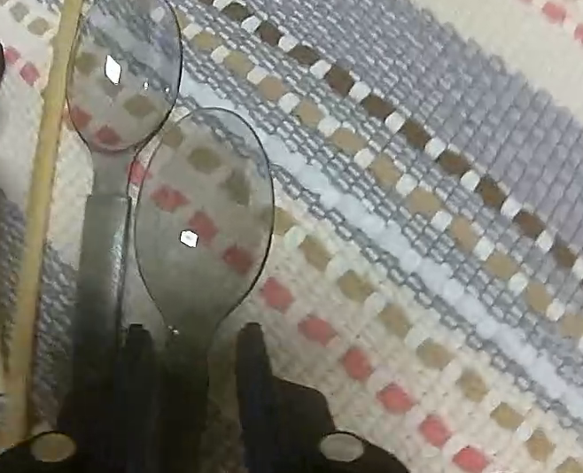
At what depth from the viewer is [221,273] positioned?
137 millimetres

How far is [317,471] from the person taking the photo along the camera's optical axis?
79 millimetres

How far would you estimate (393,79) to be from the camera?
0.150 m

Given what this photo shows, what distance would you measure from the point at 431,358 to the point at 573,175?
0.066m

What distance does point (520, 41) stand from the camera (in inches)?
6.01

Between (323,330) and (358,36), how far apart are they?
0.085 meters

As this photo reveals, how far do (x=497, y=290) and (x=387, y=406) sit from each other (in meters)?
0.041

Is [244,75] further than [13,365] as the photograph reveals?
Yes

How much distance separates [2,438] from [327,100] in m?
0.130

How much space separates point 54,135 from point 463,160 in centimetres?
11.7

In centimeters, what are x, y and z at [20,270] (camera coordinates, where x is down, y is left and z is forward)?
(1.0, 7.3, 13.6)

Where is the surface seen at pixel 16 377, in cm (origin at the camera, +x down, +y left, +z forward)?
(3.9, 7.2, 12.9)

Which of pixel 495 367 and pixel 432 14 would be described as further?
pixel 432 14

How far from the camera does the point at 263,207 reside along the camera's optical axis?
0.141 metres

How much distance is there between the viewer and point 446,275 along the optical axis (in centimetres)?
13.6

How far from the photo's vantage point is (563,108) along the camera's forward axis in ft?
0.481

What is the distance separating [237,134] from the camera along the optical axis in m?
0.147

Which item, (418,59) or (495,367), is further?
(418,59)

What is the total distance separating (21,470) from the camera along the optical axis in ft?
0.229

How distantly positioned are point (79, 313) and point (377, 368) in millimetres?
77

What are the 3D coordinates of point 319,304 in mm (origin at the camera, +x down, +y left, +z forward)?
(17, -7, 135)
